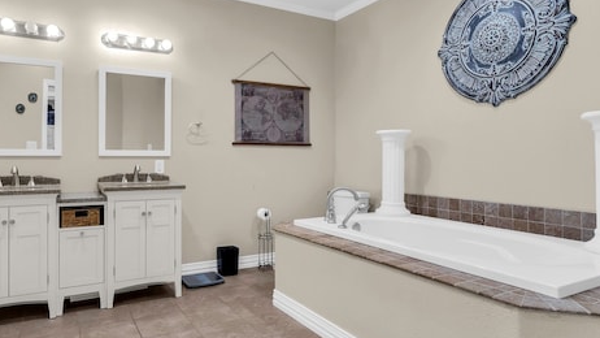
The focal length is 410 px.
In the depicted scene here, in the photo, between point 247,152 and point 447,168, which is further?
point 247,152

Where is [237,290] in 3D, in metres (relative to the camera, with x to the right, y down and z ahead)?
(-0.53, 1.00, 3.38)

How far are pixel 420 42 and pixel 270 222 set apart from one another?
222cm

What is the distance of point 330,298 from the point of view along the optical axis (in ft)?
8.41

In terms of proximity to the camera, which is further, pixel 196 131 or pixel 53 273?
pixel 196 131

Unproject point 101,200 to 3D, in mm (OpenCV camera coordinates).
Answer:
(-1445, 232, 2855)

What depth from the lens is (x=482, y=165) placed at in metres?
3.16

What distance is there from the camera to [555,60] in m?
2.70

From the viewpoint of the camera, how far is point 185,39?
3.62 metres

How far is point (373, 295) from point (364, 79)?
251 cm

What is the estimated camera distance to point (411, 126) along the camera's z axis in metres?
3.69

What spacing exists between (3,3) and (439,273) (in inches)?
137

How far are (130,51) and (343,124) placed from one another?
230cm

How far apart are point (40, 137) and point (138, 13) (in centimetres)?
133

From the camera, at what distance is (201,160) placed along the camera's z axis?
3.75m

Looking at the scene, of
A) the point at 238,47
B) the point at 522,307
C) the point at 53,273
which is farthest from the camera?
the point at 238,47

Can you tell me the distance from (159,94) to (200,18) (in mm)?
845

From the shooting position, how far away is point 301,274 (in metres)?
2.82

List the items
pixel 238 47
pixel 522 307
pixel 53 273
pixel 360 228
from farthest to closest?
1. pixel 238 47
2. pixel 360 228
3. pixel 53 273
4. pixel 522 307

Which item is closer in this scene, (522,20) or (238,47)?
(522,20)

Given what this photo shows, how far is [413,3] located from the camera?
3622 mm

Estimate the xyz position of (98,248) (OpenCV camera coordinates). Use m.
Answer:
(-1.46, 0.58, 2.85)

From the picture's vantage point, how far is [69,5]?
3.08 metres
